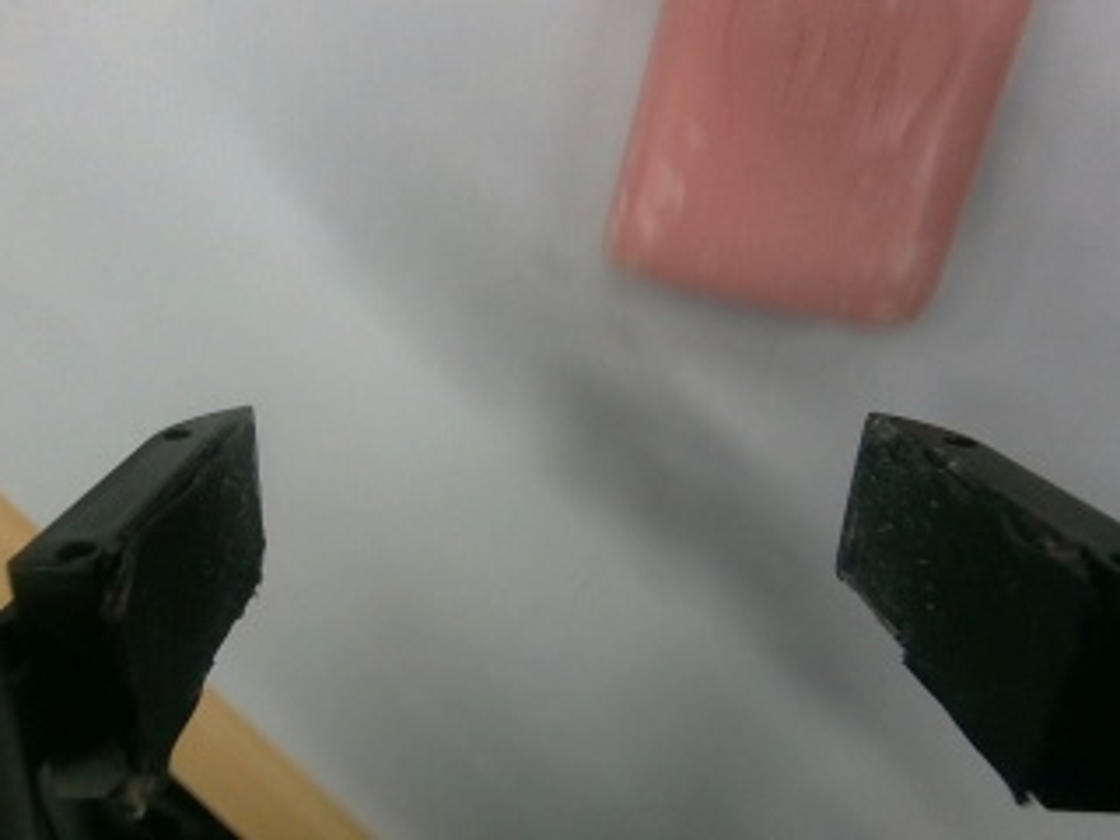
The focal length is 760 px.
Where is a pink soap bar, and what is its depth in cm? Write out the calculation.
Pixel: (803, 148)
Edge pixels: (640, 91), (973, 174)
Apparent span = √((973 − 640)² + (174 − 91)²) = 343 px
True span ≈ 5.2 cm
Depth = focal length × true span ÷ apparent span = 760 × 5.2 ÷ 343 = 11.5 cm
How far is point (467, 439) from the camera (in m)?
0.163
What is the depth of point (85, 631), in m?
0.056
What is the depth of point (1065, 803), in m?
0.068
